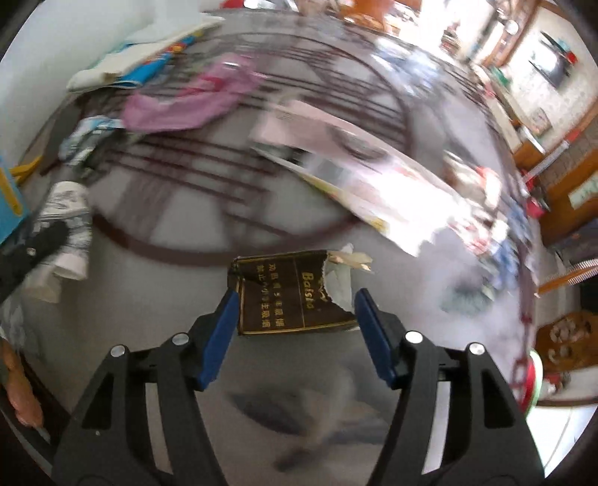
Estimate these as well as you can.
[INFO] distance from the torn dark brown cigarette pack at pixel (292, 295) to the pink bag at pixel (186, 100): 7.5 inches
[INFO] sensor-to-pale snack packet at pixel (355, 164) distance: 6.5 inches
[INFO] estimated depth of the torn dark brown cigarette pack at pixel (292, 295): 5.0 inches
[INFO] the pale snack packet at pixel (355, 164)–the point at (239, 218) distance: 3.7 inches
